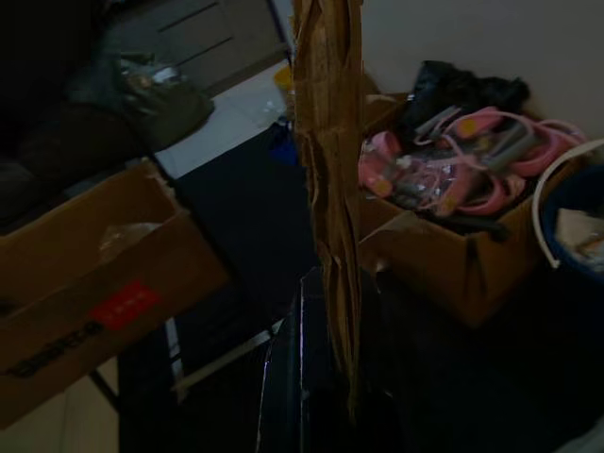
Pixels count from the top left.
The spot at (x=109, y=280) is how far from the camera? 0.594 meters
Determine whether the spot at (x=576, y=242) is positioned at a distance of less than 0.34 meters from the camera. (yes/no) No
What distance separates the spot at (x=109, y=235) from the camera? 0.845 meters
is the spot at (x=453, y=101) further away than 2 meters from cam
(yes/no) No
